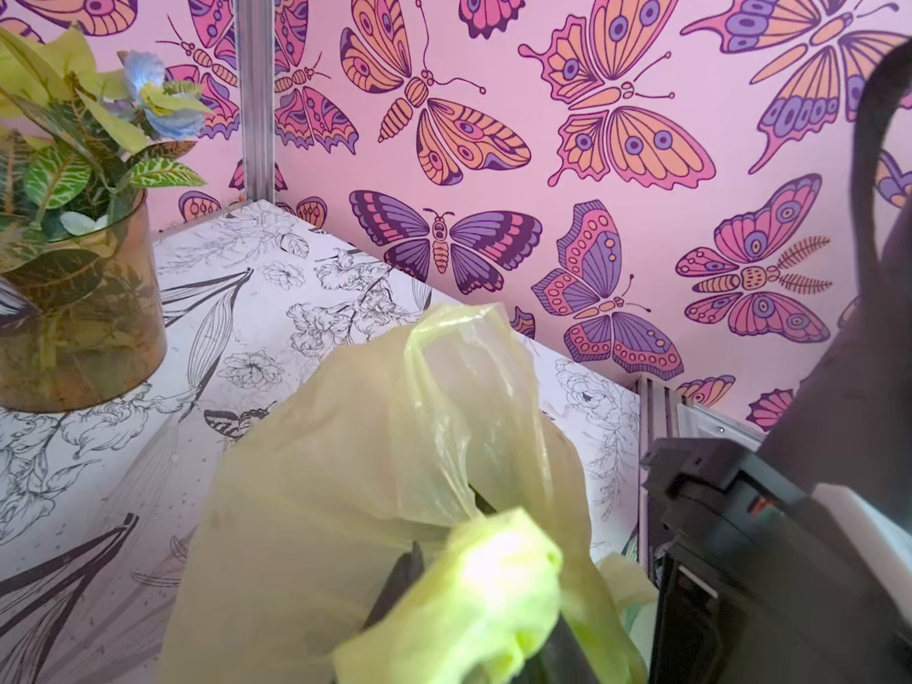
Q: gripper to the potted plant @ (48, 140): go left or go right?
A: Left
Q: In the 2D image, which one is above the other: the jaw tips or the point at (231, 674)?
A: The jaw tips
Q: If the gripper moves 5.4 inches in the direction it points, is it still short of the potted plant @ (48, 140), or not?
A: Yep
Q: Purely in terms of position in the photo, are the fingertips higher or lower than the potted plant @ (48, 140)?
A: Lower
